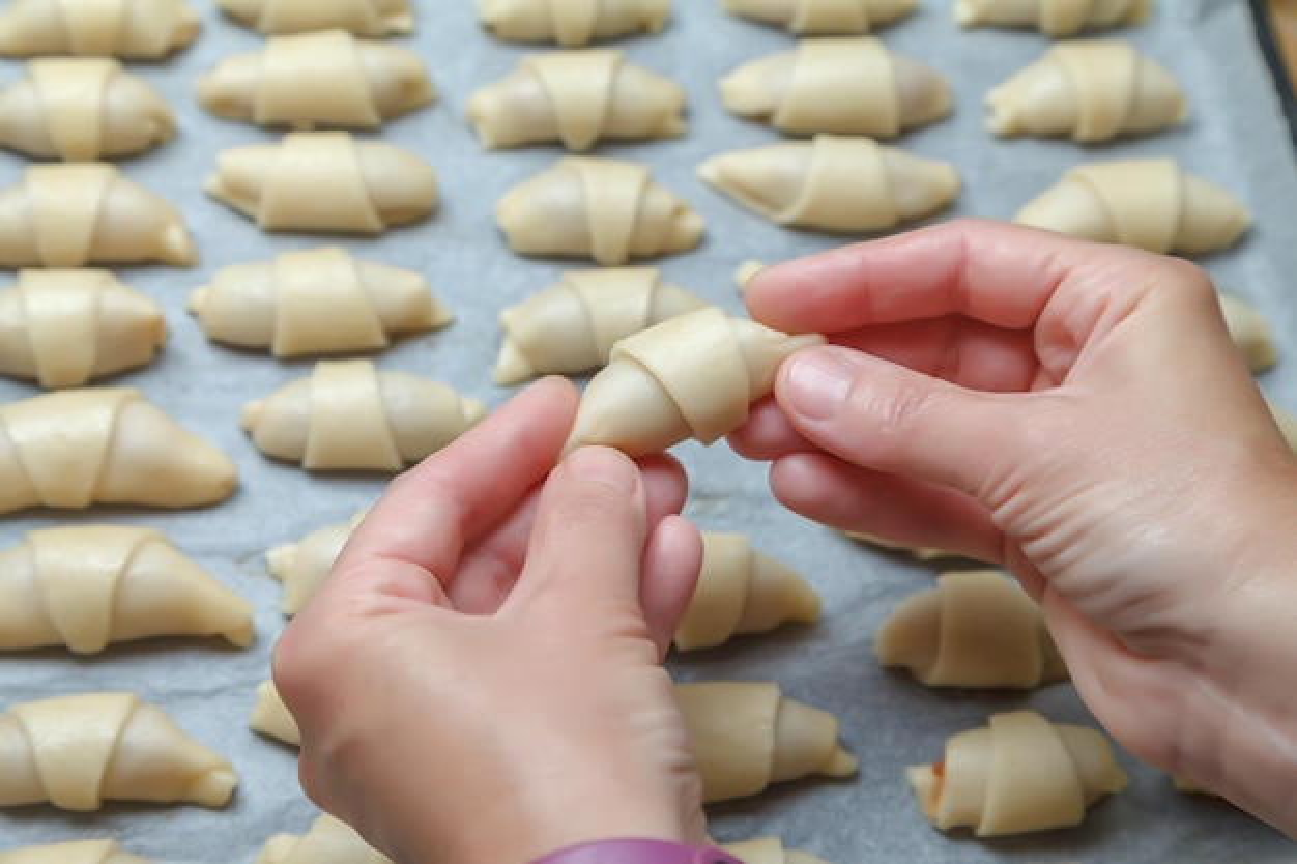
How long would the uncooked mini croissant at x=833, y=183 be if I held it up to a ruler?
Answer:
3.1 inches
Give me the longest visible dimension of the raw croissant dough at x=315, y=303.
Answer:
2.9 inches
How far does the camera sit from the raw croissant dough at x=315, y=303?
Answer:
23.3 inches
